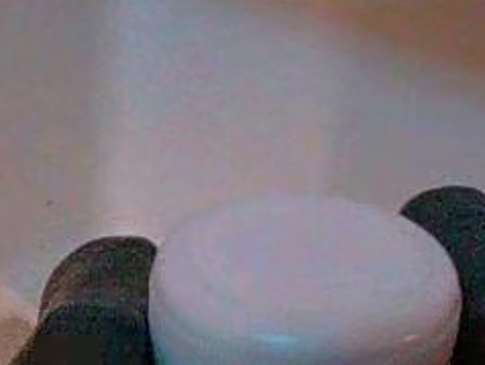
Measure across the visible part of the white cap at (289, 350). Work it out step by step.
True size ≈ 2.5 cm
Opposite edges: (155, 350), (449, 350)
Apparent size = 449 − 155 = 294 px
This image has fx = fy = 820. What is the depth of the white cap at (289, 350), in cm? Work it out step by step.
Depth = focal length × true size ÷ apparent size = 820 × 2.5 ÷ 294 = 7.0 cm
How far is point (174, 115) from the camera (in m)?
0.324
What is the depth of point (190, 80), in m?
0.311
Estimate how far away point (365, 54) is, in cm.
25.1
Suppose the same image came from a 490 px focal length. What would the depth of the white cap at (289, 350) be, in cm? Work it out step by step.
Depth = focal length × true size ÷ apparent size = 490 × 2.5 ÷ 294 = 4.2 cm
